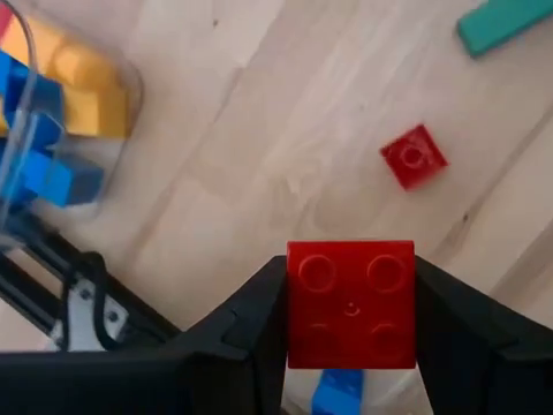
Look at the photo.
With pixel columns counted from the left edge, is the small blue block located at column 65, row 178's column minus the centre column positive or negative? negative
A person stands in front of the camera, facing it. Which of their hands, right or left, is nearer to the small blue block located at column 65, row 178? right
